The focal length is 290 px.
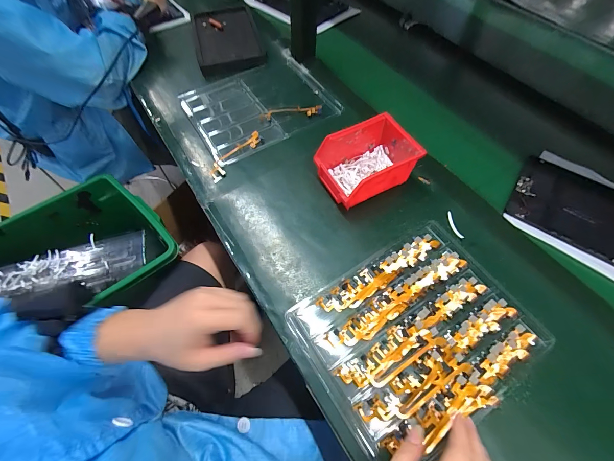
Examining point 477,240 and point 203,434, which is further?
point 477,240

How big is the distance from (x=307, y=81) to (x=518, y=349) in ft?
2.041

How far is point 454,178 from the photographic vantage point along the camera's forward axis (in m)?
0.505

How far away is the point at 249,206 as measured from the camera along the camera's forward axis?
0.481 metres

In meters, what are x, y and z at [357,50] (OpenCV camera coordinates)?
(0.148, -0.523, 0.853)

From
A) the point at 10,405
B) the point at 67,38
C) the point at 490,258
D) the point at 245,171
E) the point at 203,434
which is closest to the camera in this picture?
the point at 10,405

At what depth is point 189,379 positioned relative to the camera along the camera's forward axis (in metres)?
0.479

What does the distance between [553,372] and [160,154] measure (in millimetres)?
1178

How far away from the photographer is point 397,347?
1.213 feet

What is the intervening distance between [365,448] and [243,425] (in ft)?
0.681

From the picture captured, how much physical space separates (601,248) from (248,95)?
69.1 cm

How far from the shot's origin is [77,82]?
0.638 metres

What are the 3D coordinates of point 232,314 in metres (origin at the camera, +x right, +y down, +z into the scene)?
(-0.074, 0.084, 0.293)

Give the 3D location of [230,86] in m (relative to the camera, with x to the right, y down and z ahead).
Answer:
(-0.171, -0.319, 0.649)

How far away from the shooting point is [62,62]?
23.89 inches

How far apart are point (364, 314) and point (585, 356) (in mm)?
284

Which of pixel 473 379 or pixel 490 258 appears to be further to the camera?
pixel 490 258

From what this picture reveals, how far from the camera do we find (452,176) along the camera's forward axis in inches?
19.94

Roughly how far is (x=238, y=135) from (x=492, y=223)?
47.4 centimetres

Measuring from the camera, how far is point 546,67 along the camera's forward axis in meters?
0.954

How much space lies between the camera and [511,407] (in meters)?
0.348

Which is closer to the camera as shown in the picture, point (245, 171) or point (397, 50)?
point (245, 171)

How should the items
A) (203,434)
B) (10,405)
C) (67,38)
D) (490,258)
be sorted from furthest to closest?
(67,38), (490,258), (203,434), (10,405)
